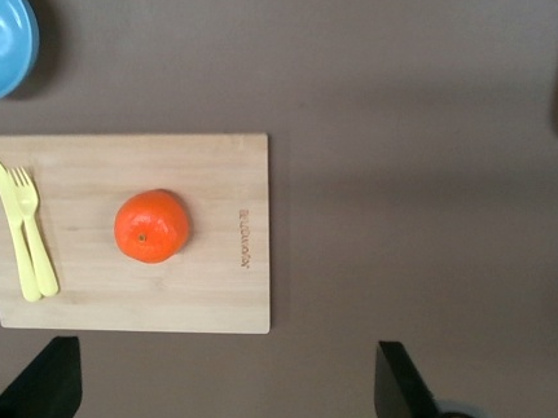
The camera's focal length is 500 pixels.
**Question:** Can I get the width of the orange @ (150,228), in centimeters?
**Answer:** I'd estimate 7.5 cm.

